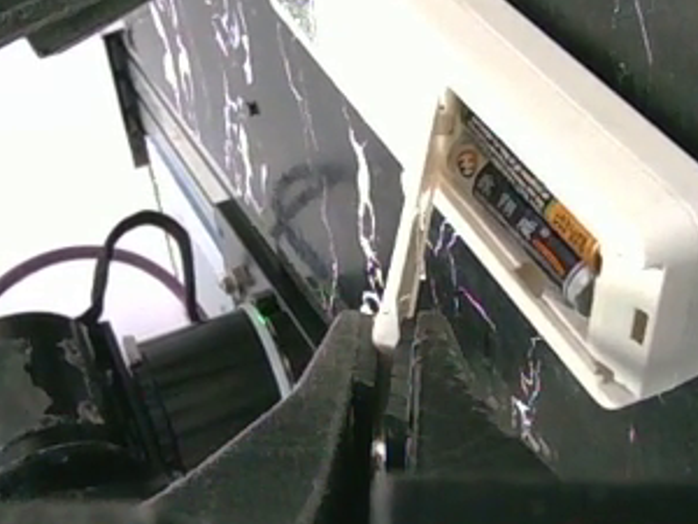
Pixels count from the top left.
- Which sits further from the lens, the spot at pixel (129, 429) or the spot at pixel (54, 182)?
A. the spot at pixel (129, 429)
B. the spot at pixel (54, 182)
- B.
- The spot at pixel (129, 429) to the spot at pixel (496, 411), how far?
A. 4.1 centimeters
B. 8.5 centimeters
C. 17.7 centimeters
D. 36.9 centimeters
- C.
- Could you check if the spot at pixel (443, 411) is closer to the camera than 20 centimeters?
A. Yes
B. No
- A.
